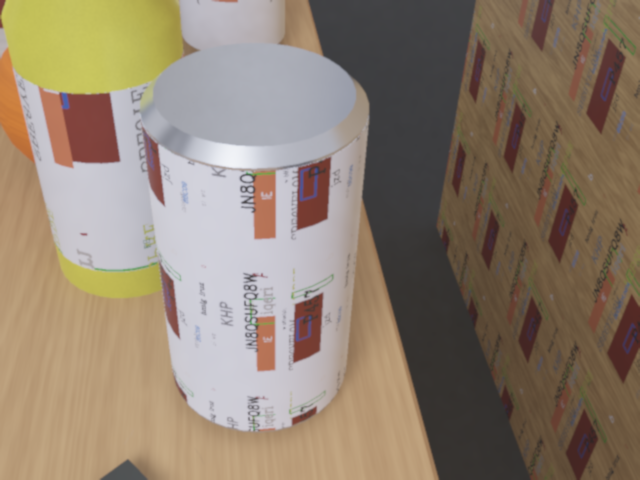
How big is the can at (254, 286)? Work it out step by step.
True size ≈ 13.2 cm
Endpoints: (254, 43), (254, 431)
Size in the image = 431 - 43 = 388 px
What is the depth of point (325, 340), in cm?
26.1
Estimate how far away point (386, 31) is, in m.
2.124
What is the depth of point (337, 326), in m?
0.264
